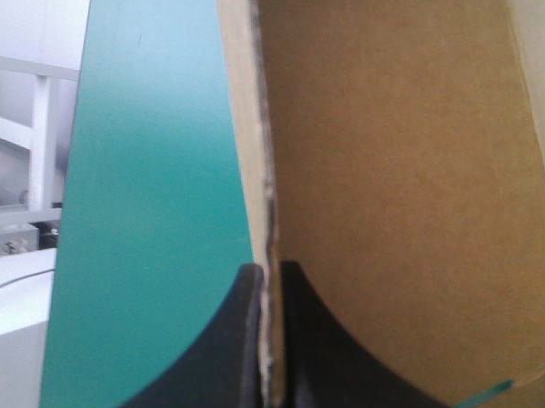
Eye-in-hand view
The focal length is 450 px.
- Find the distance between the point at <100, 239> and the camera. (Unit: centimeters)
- Roughly 49 cm
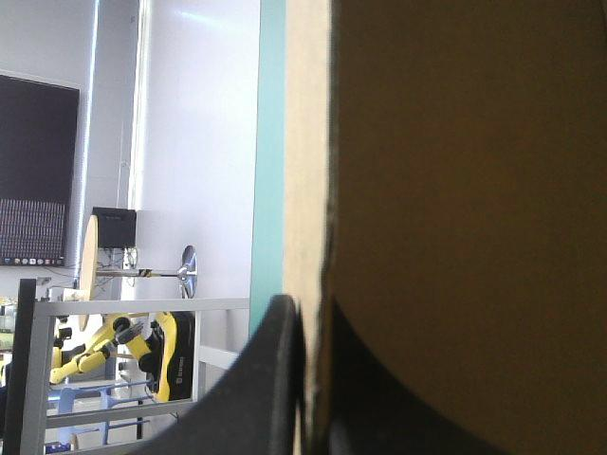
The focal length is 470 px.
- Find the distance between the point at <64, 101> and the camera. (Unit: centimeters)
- Roughly 442 cm
